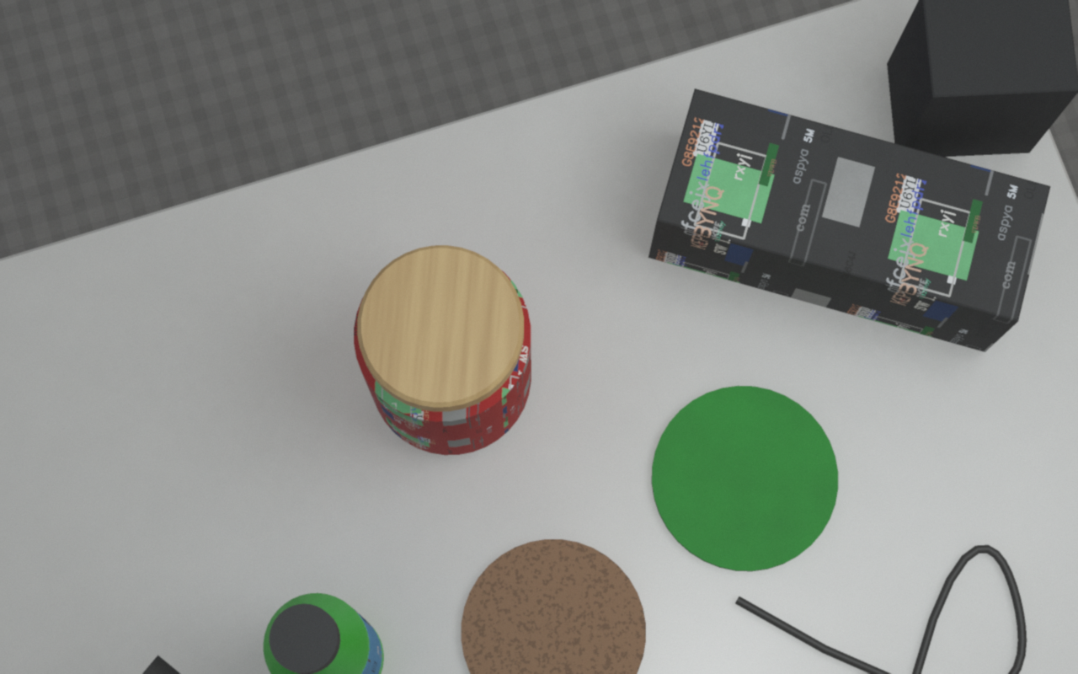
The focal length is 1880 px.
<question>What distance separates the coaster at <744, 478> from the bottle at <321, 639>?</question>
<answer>26.7 centimetres</answer>
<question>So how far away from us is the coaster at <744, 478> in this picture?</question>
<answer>98.6 centimetres</answer>
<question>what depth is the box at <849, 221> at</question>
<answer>94.7 centimetres</answer>
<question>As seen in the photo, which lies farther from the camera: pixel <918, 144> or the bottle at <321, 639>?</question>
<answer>pixel <918, 144></answer>
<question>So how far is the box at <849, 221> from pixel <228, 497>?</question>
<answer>35.2 centimetres</answer>
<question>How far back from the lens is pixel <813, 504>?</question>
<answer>98.4 centimetres</answer>
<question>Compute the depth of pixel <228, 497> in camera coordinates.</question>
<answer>98.7 centimetres</answer>
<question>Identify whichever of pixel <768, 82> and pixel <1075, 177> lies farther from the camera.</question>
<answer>pixel <1075, 177></answer>
